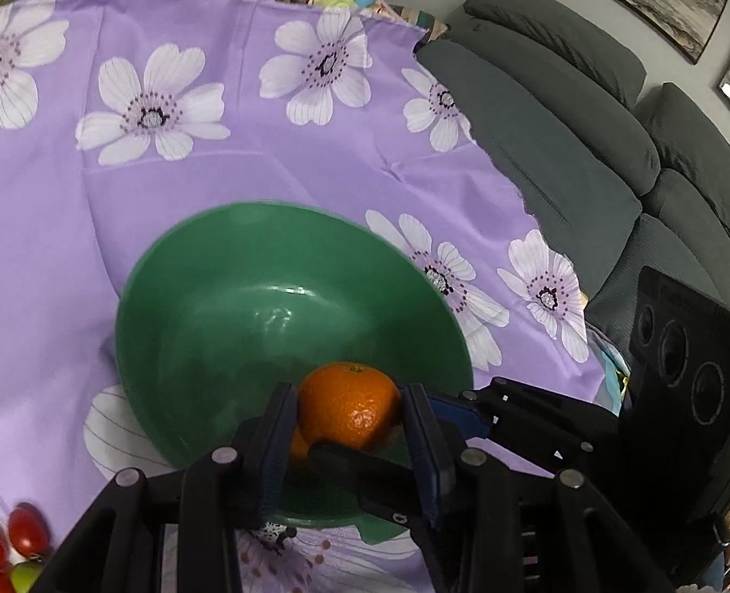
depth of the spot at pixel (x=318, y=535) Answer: 0.163 m
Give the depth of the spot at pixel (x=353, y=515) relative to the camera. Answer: 0.114 m
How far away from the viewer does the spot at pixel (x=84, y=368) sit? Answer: 0.137 m
